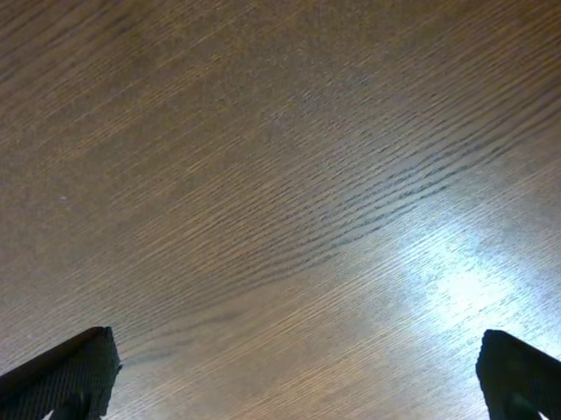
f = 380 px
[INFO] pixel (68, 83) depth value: 0.198 metres
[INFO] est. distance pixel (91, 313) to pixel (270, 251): 0.119 metres
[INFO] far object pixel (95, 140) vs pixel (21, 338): pixel (21, 338)
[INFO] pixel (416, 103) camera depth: 0.217 metres
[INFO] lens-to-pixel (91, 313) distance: 0.242 metres
